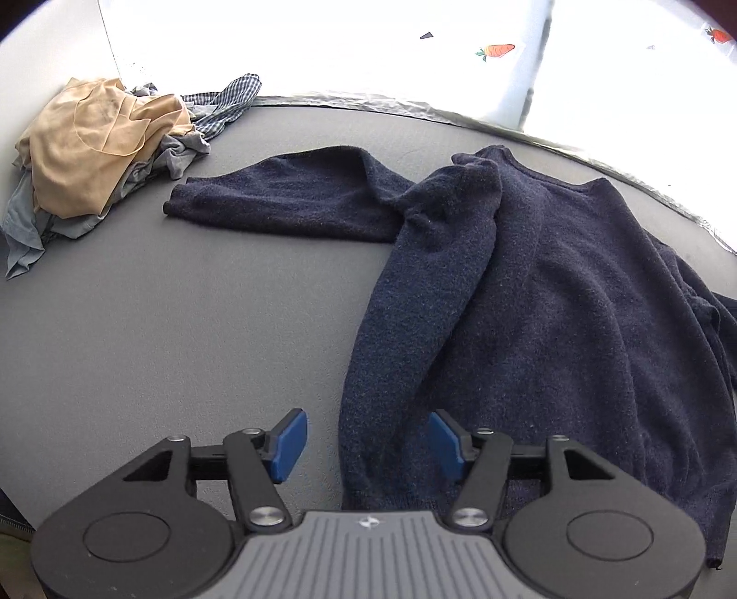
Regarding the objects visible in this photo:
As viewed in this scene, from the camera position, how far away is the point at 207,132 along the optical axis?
0.455 meters

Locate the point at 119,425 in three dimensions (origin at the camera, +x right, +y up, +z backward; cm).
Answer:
(-19.2, -7.0, -20.7)

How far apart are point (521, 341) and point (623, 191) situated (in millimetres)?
517

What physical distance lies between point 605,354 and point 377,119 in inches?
20.55

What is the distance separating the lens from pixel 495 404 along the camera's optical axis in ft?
0.725

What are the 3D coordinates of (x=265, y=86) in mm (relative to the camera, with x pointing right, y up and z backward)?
(-214, 521, -557)

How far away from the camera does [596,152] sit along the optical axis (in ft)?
1.631

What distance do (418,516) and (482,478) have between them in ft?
0.072

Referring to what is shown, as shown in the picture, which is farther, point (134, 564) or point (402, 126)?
point (402, 126)

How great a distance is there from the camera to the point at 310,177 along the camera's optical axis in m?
0.380

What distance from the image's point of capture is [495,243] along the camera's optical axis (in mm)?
300

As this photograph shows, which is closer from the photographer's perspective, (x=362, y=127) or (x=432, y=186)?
(x=432, y=186)

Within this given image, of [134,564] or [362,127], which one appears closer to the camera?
[134,564]

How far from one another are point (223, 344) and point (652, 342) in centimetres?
40.7

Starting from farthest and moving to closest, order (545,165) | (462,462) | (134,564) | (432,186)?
(545,165) > (432,186) > (462,462) > (134,564)

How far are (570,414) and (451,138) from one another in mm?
479

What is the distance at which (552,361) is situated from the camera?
0.242 m

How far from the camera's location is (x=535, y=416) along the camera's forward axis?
216 mm

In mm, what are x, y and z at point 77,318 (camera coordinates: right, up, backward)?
(-300, 17, -260)

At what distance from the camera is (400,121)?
1.712 feet

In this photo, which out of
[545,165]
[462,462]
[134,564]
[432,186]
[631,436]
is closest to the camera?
[134,564]

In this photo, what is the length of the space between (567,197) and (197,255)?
47.5cm

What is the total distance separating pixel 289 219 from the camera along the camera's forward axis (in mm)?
321
